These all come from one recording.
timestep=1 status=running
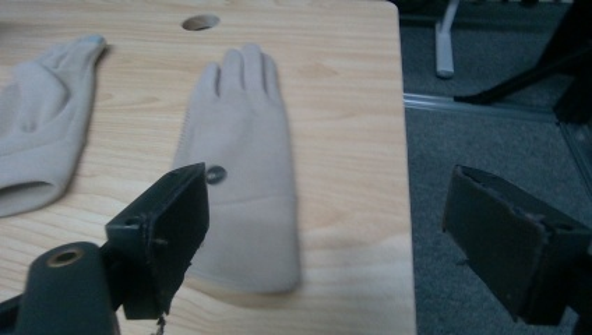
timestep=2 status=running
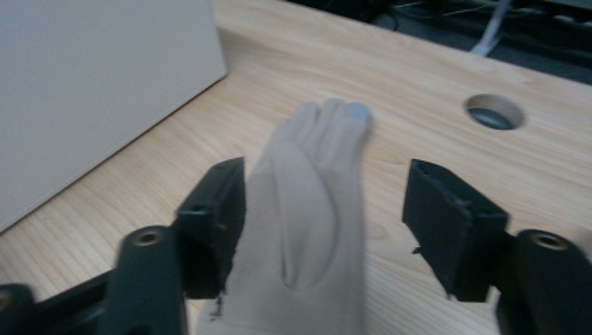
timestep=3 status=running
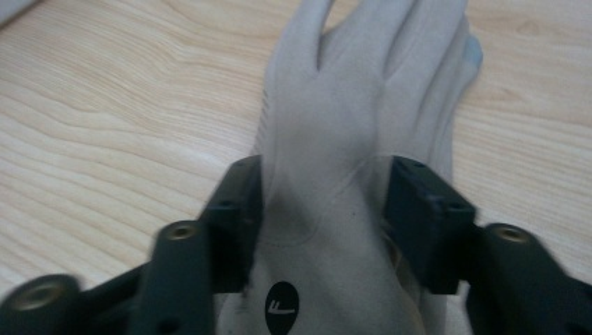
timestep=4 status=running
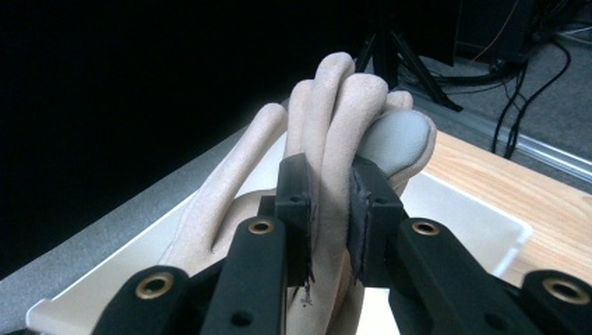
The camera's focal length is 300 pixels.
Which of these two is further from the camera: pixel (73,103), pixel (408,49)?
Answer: pixel (408,49)
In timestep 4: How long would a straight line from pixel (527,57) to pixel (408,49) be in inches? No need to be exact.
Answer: 19
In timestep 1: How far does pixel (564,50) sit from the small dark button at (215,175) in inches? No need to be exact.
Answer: 50
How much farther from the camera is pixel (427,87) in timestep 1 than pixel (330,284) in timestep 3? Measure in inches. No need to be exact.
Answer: 46
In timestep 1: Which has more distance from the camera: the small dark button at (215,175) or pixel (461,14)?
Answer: pixel (461,14)
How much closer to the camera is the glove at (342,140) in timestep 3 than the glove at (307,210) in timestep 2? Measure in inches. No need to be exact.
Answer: 4
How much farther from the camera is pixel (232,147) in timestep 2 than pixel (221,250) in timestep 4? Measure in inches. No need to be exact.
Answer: 6
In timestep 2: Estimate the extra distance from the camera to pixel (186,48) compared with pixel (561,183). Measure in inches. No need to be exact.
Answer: 2
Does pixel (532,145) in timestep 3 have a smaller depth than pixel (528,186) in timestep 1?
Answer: yes
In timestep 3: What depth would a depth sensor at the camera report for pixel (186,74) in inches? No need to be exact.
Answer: 7
